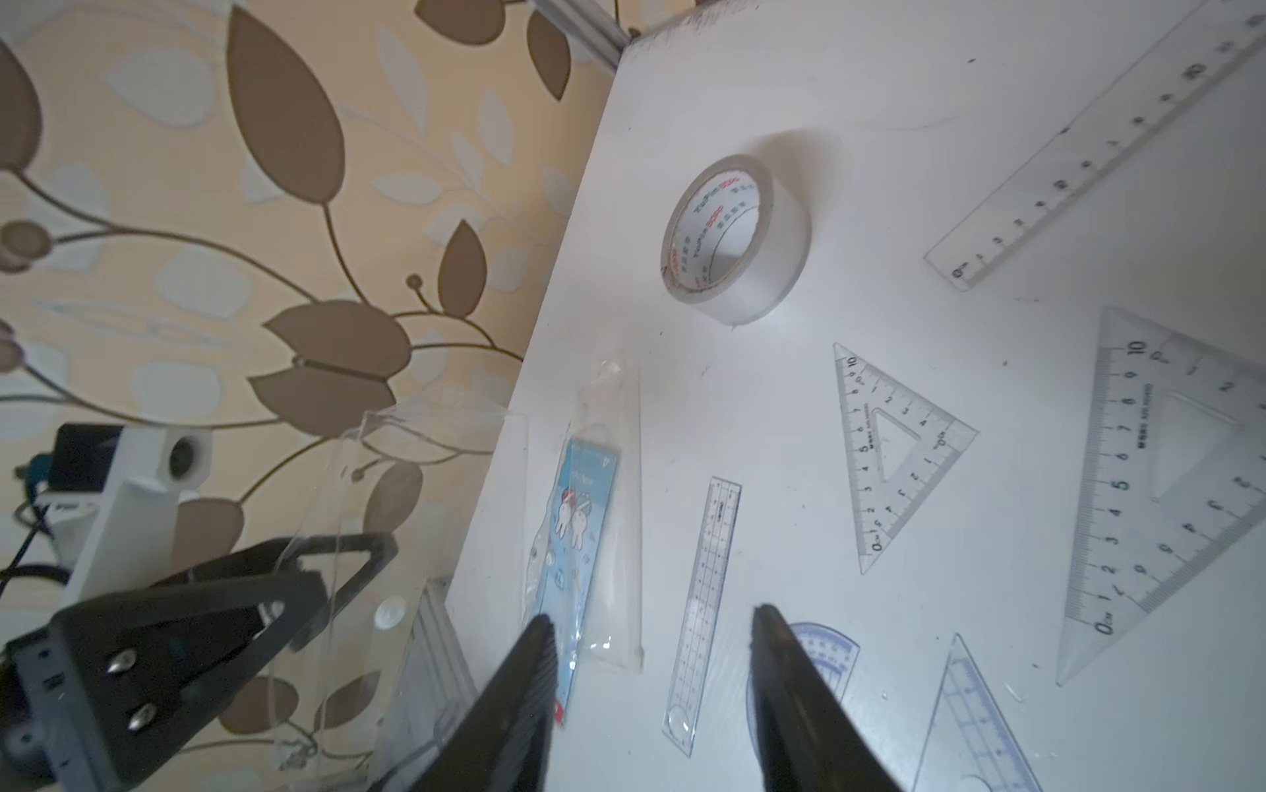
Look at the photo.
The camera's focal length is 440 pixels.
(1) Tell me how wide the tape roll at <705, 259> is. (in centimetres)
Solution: 10.0
